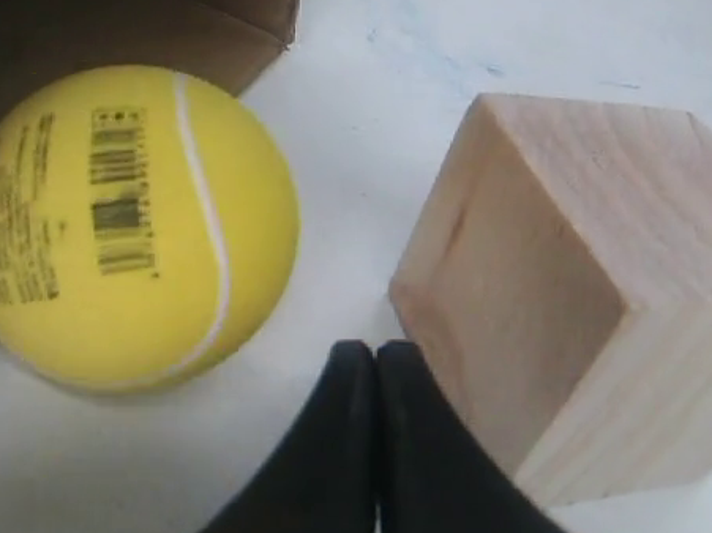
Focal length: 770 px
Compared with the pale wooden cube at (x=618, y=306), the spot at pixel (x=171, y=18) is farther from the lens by 5.6 in.
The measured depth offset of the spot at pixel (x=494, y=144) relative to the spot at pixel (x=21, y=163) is 1.2 in.
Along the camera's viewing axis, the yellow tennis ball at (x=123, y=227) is 4.8 in out.
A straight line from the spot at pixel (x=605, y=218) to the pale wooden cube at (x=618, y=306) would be 0.8 in long.
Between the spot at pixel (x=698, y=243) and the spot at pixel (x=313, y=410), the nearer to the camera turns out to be the spot at pixel (x=313, y=410).
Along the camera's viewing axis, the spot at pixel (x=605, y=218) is 5.4 in out.
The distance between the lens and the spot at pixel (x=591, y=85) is 13.1 in.
